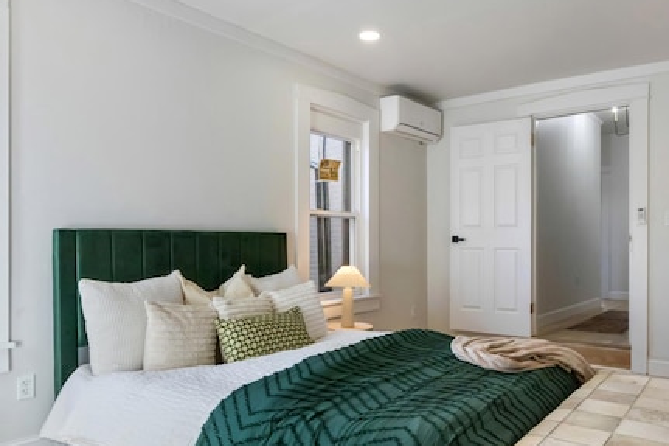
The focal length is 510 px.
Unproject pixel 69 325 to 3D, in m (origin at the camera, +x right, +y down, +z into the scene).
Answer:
(-1.25, 0.49, 2.50)

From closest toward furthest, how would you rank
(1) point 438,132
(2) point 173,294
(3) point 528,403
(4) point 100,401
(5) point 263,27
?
(3) point 528,403, (4) point 100,401, (2) point 173,294, (5) point 263,27, (1) point 438,132

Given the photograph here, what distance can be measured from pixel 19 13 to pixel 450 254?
385 centimetres

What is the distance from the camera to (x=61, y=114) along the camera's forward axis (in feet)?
8.66

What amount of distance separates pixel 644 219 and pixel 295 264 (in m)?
2.76

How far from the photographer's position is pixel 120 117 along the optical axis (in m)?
2.86

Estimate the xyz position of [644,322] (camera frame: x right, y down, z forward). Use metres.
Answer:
(2.45, 0.78, 3.82)

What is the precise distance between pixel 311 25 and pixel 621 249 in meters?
6.88

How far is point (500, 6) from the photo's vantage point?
9.96ft

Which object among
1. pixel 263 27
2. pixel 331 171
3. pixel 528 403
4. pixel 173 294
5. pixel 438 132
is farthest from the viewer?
pixel 438 132

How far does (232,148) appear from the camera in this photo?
3.41 m

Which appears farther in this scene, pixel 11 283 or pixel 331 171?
pixel 331 171

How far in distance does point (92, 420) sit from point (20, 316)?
2.30 feet

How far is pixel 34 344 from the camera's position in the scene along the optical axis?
2.49 metres

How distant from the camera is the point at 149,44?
302 centimetres

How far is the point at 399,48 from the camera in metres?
3.76

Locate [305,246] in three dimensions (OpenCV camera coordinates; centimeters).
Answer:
(-21, 18, 384)

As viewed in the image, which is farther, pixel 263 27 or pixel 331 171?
pixel 331 171

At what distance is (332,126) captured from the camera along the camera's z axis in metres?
4.22

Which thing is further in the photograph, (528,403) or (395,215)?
(395,215)

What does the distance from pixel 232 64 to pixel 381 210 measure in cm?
184

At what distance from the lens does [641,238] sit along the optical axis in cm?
389

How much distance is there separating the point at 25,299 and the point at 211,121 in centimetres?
145
